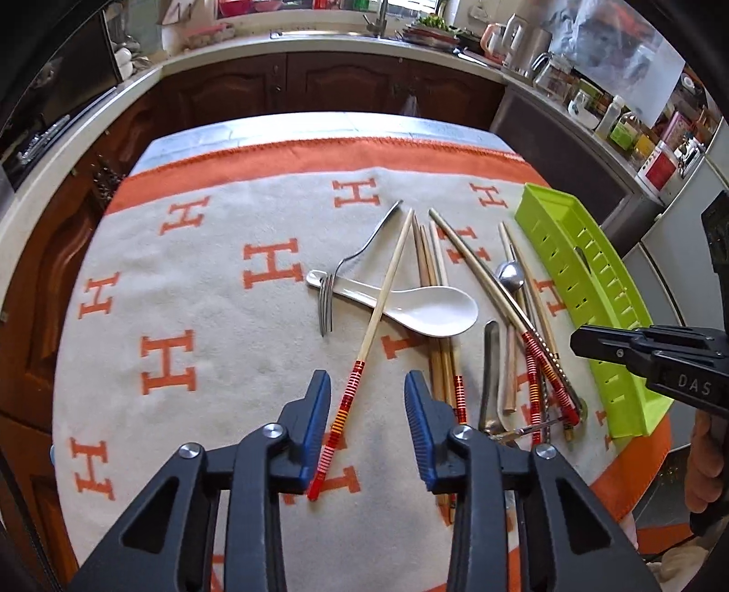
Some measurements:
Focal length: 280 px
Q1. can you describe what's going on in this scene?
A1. a table in a kitchen is covered with a pale cloth that has orange h shapes and an orange border. chopsticks, spoons and a fork are scattered on it, with a lime-green slotted tray at the right. dark gripper fingers reach in from the bottom, and another gripper held by a hand comes in from the right.

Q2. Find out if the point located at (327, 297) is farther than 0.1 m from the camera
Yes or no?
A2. Yes

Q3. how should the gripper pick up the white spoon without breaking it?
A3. grip the handle gently, don't squeeze hard

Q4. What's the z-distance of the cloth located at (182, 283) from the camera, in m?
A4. About 0.19 m

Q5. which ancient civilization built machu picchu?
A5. the inca built machu picchu in the 15th century.

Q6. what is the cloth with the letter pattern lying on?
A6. the table

